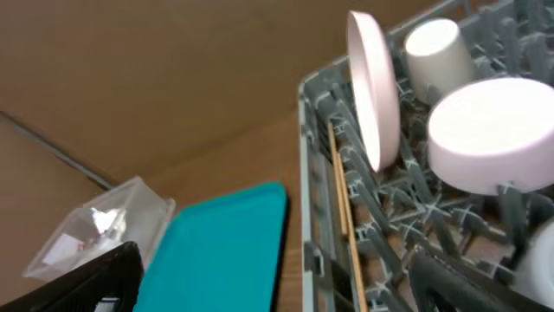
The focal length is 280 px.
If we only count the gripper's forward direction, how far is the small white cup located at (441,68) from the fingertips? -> 10.6 in
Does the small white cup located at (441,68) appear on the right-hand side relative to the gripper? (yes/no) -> yes
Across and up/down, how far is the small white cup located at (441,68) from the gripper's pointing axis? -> 7.6 in to the right and 1.1 in up
